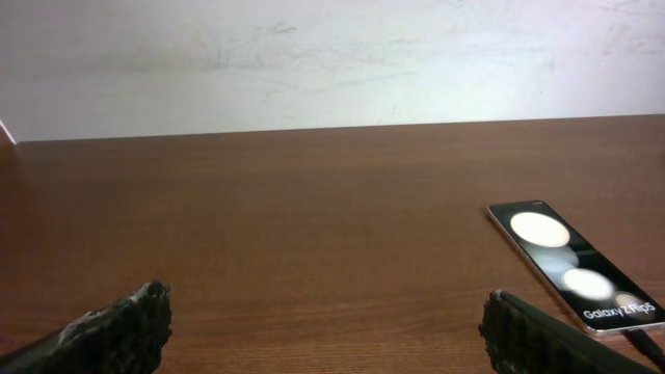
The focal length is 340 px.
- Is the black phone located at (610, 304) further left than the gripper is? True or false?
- false
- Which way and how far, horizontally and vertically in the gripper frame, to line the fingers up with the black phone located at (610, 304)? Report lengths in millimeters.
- To line the gripper up with the black phone located at (610, 304) in its own frame, it should move 232 mm to the right and 138 mm down.
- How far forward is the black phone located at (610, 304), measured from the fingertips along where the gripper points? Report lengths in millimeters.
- The black phone located at (610, 304) is 137 mm ahead.
